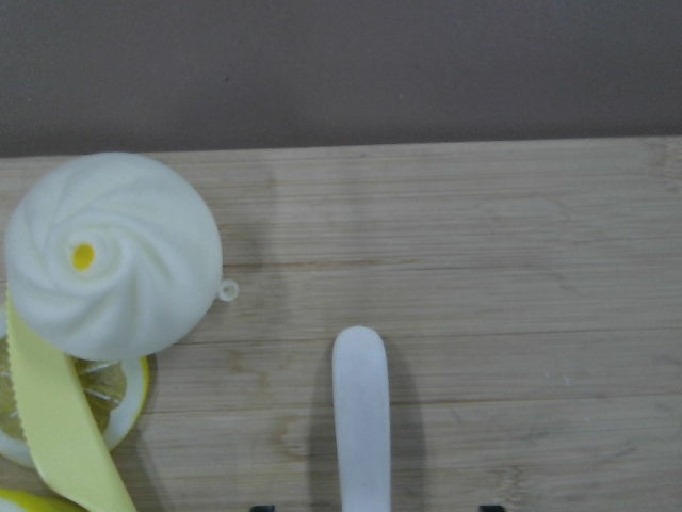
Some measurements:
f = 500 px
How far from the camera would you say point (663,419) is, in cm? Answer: Depth: 16.7 cm.
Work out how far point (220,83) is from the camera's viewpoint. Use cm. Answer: The camera is 17.5 cm from point (220,83).
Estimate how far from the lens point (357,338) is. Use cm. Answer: 15.6 cm.
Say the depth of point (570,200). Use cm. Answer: About 16.4 cm from the camera.
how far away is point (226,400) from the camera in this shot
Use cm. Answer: It's about 16.4 cm away.
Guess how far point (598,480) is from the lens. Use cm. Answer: It's 16.8 cm away.
